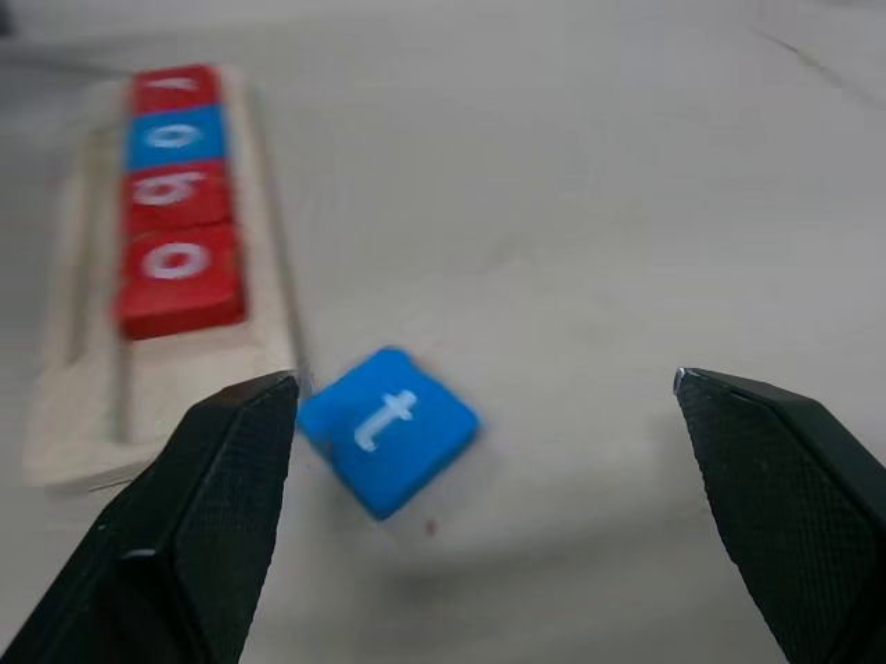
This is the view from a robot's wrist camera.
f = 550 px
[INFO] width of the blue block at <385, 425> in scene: 29 millimetres.
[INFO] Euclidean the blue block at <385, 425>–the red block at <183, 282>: 66 millimetres.
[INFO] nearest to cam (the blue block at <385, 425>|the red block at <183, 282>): The blue block.
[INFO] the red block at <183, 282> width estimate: 30 millimetres.
